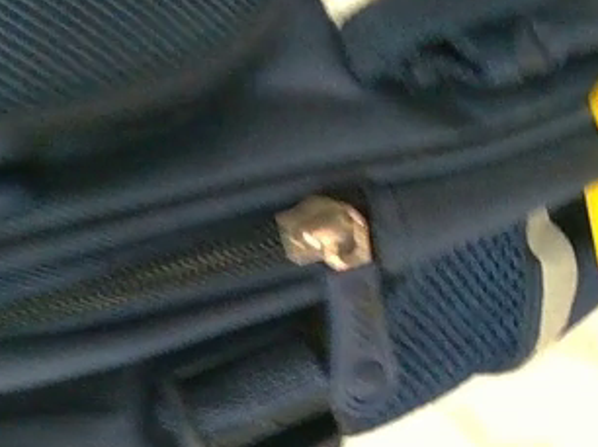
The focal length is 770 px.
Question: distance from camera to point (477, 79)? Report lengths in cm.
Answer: 14.7

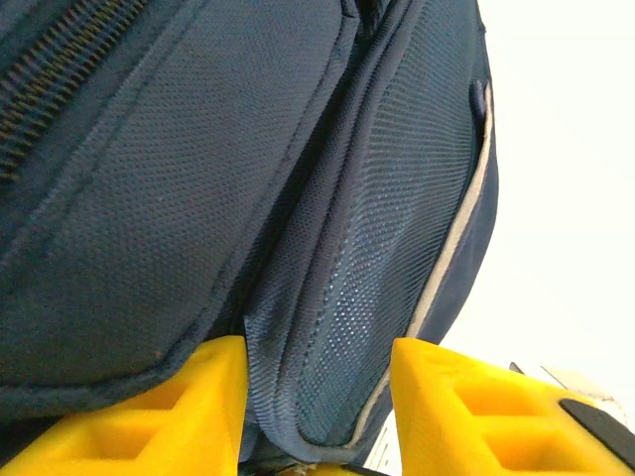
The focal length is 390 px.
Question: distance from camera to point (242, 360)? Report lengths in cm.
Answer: 8.7

